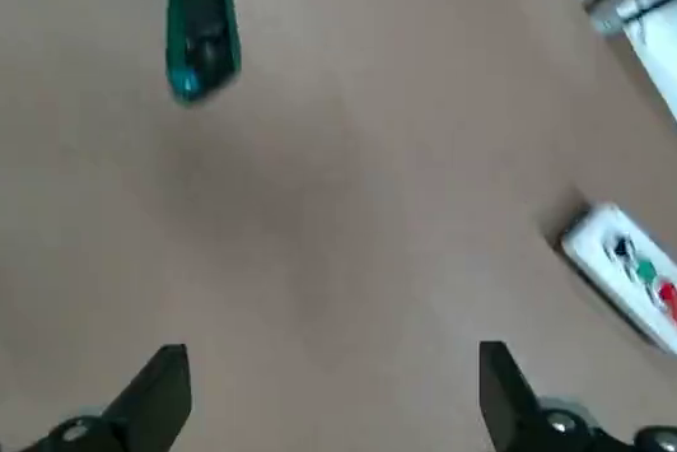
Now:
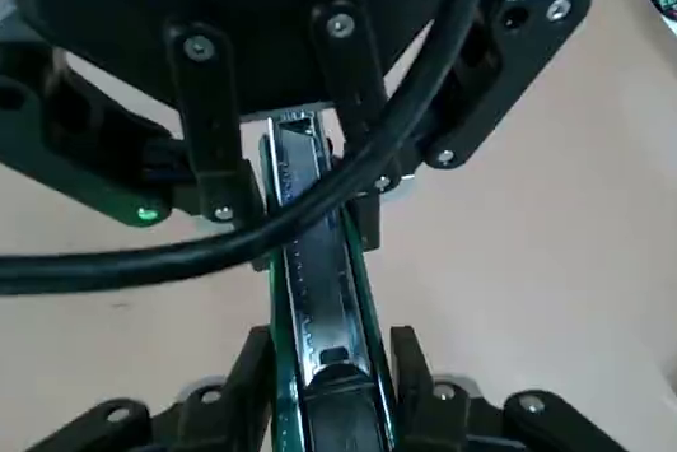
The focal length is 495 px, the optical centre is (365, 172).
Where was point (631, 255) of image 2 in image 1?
[515, 124]
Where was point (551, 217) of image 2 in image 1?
[449, 90]
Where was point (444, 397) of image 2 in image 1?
on the gripper
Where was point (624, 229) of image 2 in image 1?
[511, 103]
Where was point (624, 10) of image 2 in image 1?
out of view
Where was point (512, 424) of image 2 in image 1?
on the gripper
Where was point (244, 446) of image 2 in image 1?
on the gripper
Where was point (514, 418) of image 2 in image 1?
on the gripper
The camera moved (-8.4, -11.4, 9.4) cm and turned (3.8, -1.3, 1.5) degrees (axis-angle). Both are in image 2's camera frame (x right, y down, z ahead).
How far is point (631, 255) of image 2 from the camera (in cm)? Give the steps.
Match in image 1: (515, 124)
Lens distortion: small
Without the rotation = (515, 124) rotated by (-3.8, 1.3, -1.5) degrees = (526, 153)
Parallax in x = 526 - 631 = -105 px
Pixels from centre = 526 - 365 = 161 px
Depth = (focal length · move right - pixels from centre · move ahead) / parallax = (495 · (-8.4) - 161 · 9.4) / (-105) = (-4158 - 1513.4) / (-105) = -5671.4 / (-105) = 54.0 cm
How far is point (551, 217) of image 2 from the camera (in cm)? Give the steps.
Match in image 1: (449, 90)
Lens distortion: small
Without the rotation = (449, 90) rotated by (-3.8, 1.3, -1.5) degrees = (458, 121)
Parallax in y = 121 - 217 = -96 px
Pixels from centre = 121 - 172 = -51 px
Depth = (focal length · move down - pixels from centre · move ahead) / parallax = (495 · (-11.4) - (-51) · 9.4) / (-96) = (-5643 - (-479.4)) / (-96) = -5163.6 / (-96) = 53.8 cm
